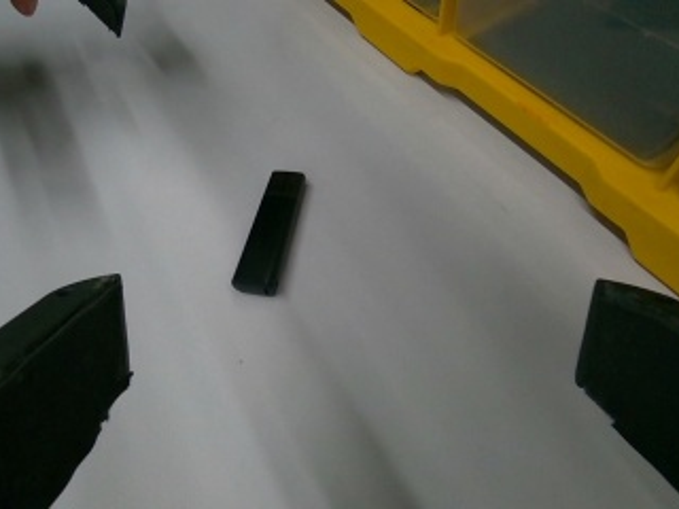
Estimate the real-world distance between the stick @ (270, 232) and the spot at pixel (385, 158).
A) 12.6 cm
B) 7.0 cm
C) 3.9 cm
B)
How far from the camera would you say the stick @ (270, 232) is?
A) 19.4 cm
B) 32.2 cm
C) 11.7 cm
A)
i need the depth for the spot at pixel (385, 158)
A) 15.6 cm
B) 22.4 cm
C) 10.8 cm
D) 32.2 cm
B)
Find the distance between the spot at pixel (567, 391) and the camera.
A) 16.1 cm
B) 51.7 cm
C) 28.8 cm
A)
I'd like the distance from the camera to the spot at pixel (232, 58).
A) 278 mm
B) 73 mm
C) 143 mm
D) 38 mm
A)
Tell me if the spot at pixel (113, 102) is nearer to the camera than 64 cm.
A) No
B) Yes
B)
